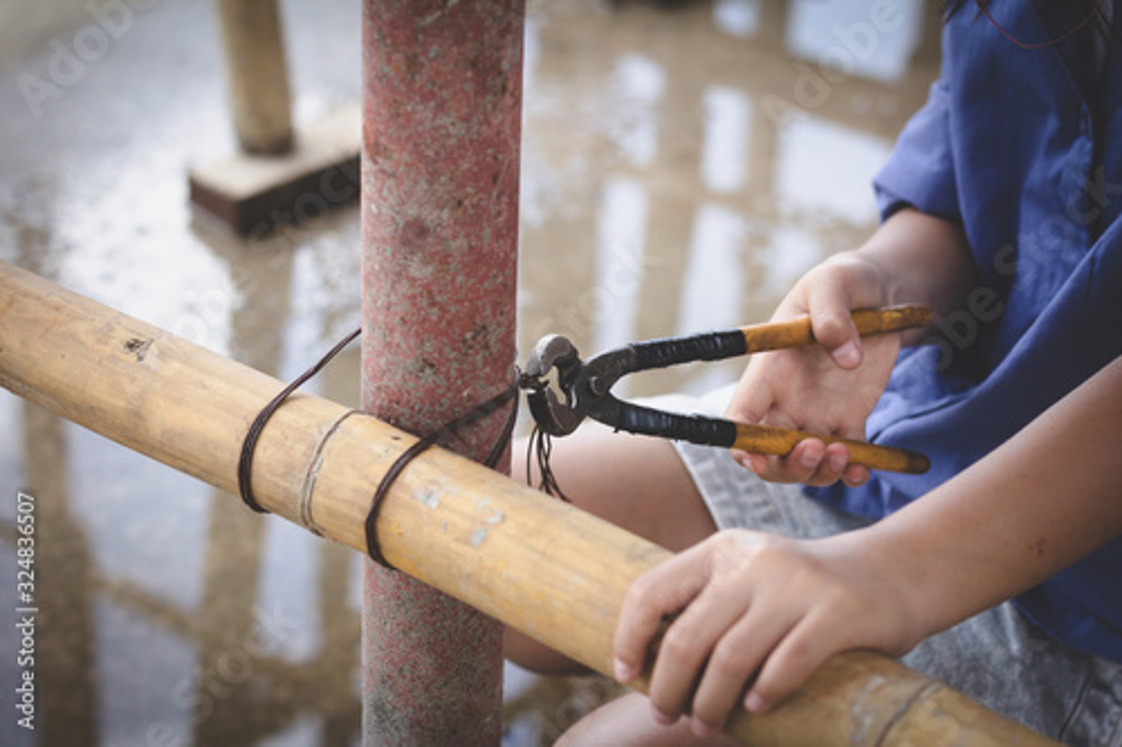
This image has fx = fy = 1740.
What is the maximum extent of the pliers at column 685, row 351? 21.0 cm.
